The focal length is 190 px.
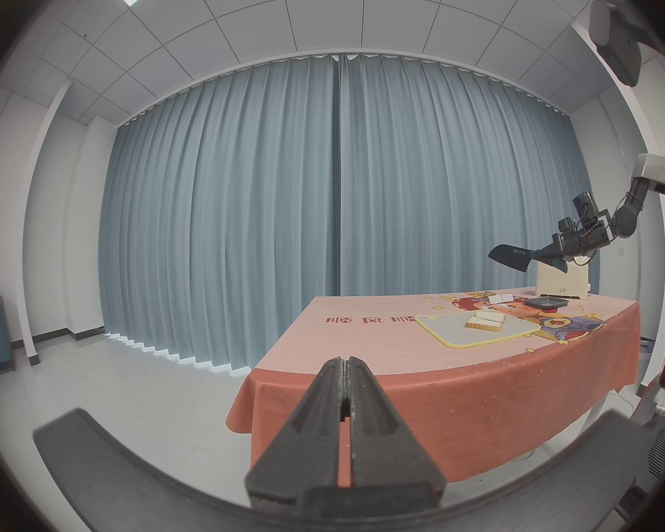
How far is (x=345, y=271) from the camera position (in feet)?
3.590

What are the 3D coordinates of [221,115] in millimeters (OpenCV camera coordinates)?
(-846, -1121, 1090)

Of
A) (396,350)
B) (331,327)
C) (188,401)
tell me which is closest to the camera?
(396,350)

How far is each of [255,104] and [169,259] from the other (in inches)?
50.75

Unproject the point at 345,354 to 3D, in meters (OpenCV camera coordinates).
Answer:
(0.022, 0.146, 0.302)

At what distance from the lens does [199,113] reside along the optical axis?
111.1 cm

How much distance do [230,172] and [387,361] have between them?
1.362m

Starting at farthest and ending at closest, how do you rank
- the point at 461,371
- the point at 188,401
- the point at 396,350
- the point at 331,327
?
the point at 188,401, the point at 331,327, the point at 396,350, the point at 461,371

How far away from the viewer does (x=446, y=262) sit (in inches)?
42.28

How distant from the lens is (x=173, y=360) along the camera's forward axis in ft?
4.444

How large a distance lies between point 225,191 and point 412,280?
1.312 metres

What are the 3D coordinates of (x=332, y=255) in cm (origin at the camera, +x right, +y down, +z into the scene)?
(0.0, -6.3, 111.3)

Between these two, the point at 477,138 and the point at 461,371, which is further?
the point at 477,138

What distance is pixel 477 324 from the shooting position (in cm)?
34.8

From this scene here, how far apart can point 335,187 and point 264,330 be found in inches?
39.27

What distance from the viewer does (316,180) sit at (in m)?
1.103

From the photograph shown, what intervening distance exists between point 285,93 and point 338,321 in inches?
60.10

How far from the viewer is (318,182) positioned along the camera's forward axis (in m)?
1.103

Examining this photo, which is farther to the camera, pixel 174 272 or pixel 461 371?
pixel 174 272

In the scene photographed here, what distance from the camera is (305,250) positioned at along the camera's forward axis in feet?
3.635

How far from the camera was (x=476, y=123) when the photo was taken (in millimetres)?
986

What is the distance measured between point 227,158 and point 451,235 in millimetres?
1530

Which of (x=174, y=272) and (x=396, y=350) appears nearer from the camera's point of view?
(x=396, y=350)
